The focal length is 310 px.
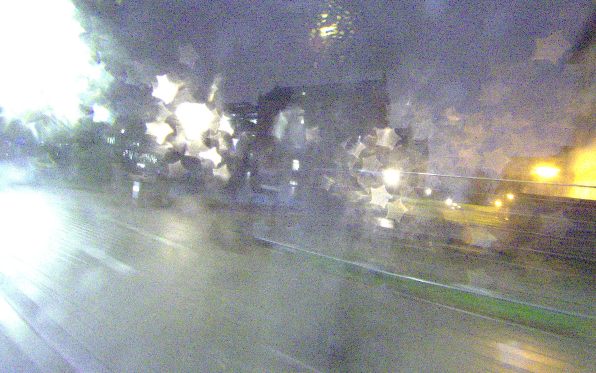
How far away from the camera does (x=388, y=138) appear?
13.3 m

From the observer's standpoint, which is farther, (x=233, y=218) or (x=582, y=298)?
(x=233, y=218)

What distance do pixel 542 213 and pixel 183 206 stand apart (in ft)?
55.5

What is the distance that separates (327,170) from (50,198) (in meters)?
16.9

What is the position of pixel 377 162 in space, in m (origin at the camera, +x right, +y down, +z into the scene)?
(3.48, -1.39, 13.59)

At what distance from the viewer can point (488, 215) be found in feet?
39.5

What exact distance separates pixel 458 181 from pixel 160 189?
2275 centimetres

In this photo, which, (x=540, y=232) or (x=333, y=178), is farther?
(x=540, y=232)

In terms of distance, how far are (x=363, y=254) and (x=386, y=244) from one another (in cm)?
270

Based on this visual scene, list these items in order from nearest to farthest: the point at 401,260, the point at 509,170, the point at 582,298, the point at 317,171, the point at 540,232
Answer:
the point at 317,171, the point at 582,298, the point at 401,260, the point at 540,232, the point at 509,170

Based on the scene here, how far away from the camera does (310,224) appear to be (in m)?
2.15

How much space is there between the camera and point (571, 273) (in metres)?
9.09

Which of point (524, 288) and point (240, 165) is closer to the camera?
point (524, 288)

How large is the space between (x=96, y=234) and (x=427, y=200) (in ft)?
38.4

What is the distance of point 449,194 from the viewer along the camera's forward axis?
16.8 ft

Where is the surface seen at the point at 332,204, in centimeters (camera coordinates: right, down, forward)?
(23, 7, 214)

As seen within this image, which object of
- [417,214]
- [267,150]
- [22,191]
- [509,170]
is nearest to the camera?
[417,214]

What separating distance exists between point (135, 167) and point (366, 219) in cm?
6752

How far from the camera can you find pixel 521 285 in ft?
20.8

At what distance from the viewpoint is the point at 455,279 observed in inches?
250

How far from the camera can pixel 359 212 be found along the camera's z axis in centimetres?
1434

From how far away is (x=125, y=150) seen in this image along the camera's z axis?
6718cm

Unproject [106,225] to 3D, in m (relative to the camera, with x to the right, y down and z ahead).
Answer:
(-5.35, 0.82, 8.49)
